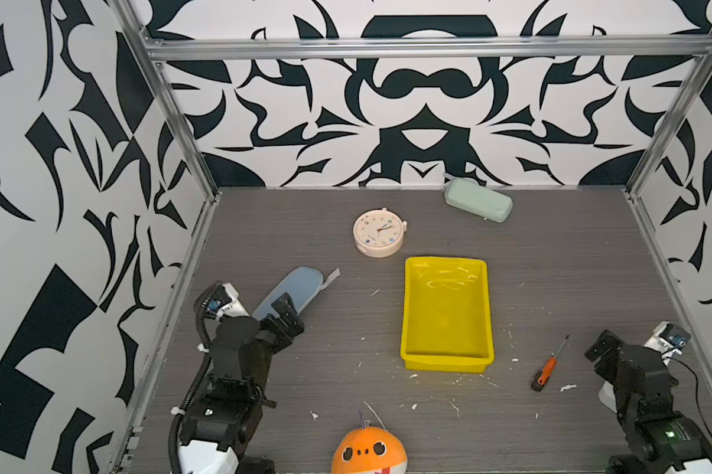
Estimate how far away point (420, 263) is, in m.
1.019
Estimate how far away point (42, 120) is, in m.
0.708
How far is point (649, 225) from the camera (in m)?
1.219
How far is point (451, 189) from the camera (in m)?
1.215
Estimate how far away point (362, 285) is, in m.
1.040
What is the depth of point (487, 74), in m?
1.019
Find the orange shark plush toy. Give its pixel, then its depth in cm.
(370, 463), 71.6 cm
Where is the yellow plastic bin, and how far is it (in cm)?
(446, 317), 99.4 cm
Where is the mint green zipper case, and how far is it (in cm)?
(494, 205), 117.4 cm
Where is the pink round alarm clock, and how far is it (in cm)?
(379, 233), 110.2 cm
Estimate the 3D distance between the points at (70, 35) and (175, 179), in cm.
40.8
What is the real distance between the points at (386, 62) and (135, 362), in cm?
84.6
